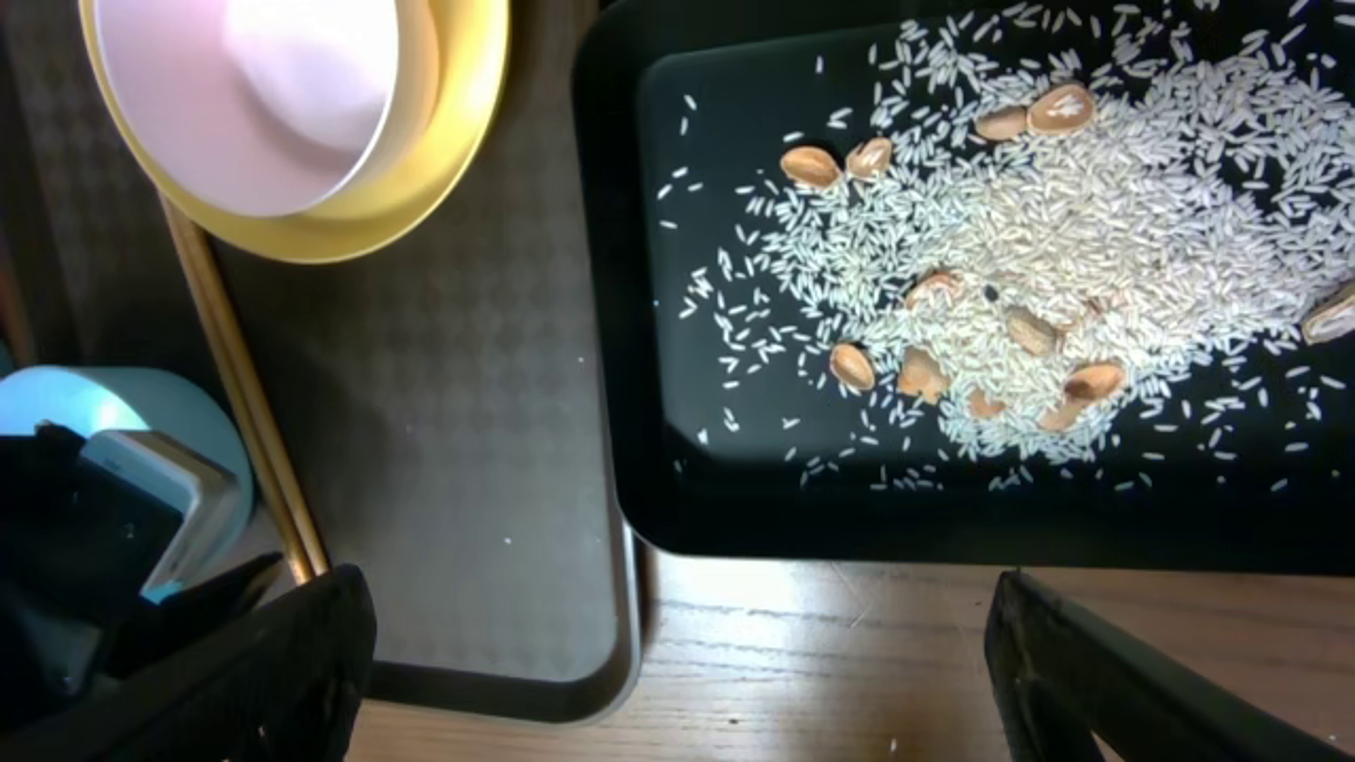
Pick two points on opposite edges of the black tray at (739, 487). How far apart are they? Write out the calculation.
True size ≈ 23.5 cm
Edge pixels: (595, 287), (1328, 287)
Size in the image = 1328 - 595 = 733 px
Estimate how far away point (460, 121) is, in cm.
25.8
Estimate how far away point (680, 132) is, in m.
0.251
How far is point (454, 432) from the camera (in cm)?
30.2
